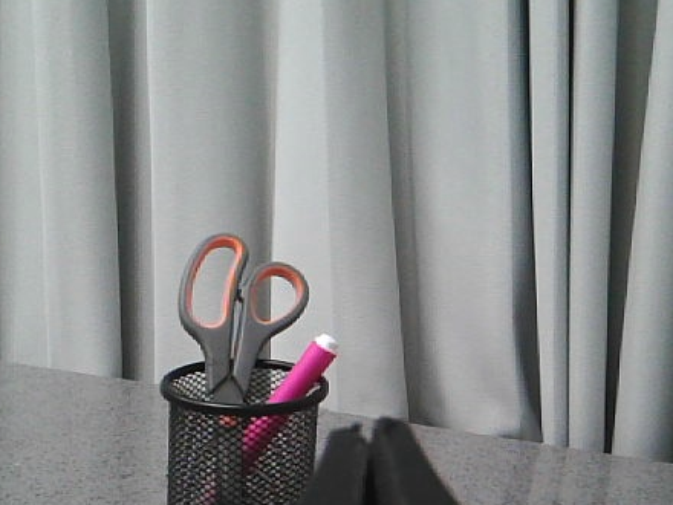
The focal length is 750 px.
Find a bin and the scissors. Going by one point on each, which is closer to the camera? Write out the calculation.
Bin: pixel (216, 484), depth ≈ 38.1 cm
Scissors: pixel (240, 309), depth ≈ 45.8 cm
Compare the depths: 38.1 < 45.8
Closer: bin
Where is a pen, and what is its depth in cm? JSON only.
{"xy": [294, 386], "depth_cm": 41.5}
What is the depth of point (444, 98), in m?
0.641
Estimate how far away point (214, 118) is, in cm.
67.0
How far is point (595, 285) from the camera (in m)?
0.611
